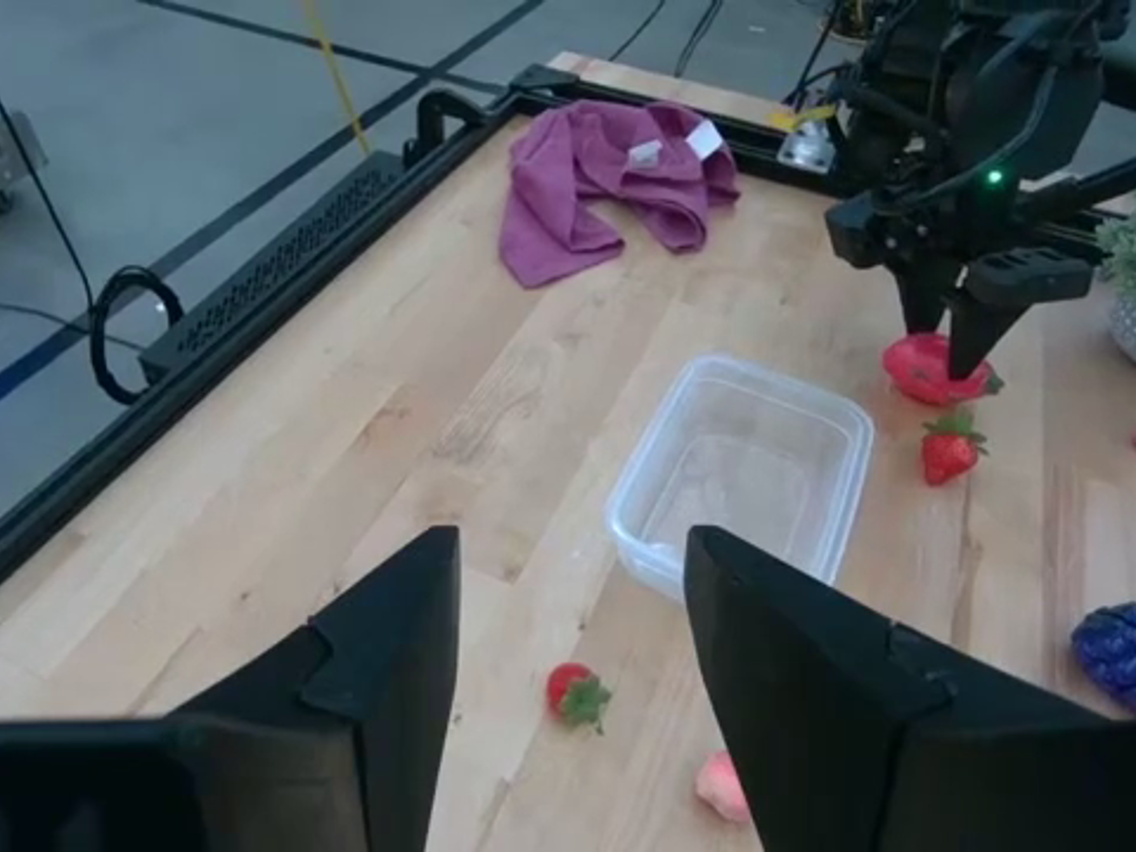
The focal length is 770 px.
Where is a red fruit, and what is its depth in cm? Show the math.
Pixel: (917, 356)
Opposite edges: (892, 344), (974, 396)
Size in the image = √((974 − 892)² + (396 − 344)²) = 97 px
True size ≈ 6.4 cm
Distance from the camera = focal length × true size ÷ size in the image = 770 × 6.4 ÷ 97 = 50.8 cm
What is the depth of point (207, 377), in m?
0.522
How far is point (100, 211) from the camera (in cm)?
212.5
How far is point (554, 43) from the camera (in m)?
2.965
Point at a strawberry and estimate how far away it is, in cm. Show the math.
Pixel: (576, 689)
Opposite edges: (570, 726), (583, 666)
Size in the image = √((583 − 570)² + (726 − 666)²) = 61 px
True size ≈ 3.0 cm
Distance from the camera = focal length × true size ÷ size in the image = 770 × 3.0 ÷ 61 = 37.9 cm
